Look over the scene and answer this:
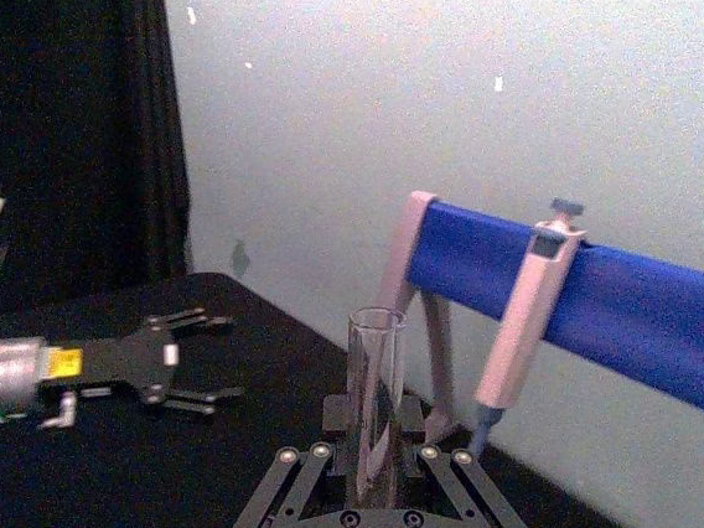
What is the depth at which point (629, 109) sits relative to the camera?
1.188ft

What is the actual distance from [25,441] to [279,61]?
0.542 m

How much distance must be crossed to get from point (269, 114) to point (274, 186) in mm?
106

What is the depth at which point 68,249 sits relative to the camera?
2.946ft

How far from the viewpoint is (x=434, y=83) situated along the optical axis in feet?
1.598

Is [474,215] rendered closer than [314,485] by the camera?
No

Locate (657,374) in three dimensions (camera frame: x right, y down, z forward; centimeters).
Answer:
(16.8, 6.1, 26.9)

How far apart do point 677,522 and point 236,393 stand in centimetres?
37.5

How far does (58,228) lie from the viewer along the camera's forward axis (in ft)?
2.874

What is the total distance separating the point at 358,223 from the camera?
621 millimetres

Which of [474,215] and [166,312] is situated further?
[166,312]

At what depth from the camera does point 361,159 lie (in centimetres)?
59.1

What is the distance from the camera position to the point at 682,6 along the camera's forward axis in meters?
0.324

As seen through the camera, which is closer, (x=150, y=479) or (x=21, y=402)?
(x=21, y=402)

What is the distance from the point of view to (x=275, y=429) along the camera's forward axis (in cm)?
52.3

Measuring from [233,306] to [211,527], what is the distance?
0.422m

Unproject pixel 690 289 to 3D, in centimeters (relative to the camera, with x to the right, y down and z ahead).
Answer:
(18.1, 1.3, 25.9)

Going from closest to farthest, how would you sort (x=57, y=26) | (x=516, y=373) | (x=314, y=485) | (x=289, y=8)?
(x=314, y=485) < (x=516, y=373) < (x=289, y=8) < (x=57, y=26)

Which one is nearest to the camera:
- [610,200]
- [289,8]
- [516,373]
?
[516,373]

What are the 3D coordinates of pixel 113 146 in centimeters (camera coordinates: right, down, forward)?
(-44.7, -22.0, 90.4)

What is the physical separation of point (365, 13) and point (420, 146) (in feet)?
0.542

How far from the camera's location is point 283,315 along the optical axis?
775 millimetres

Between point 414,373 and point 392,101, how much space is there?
323 millimetres
